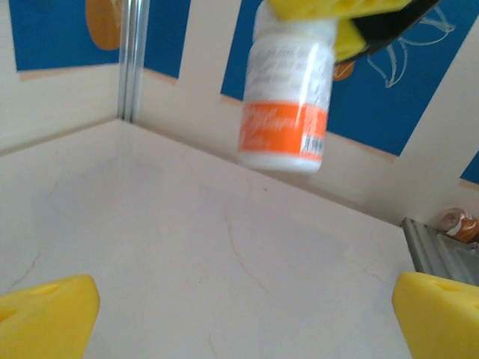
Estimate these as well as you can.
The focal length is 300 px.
Figure out the length of the label at pixel (x=275, y=127). Round it. Reply in plain English.
Best guess, 4 centimetres.
Report the depth value at the label at pixel (x=275, y=127). Round it. Reply in plain English.
Depth: 14 centimetres.
narrower than 1 centimetre, the label at pixel (x=275, y=127)?
no
For this image, determine the depth of the white pill bottle. Round it. Reply in plain English.
Looks like 13 centimetres.
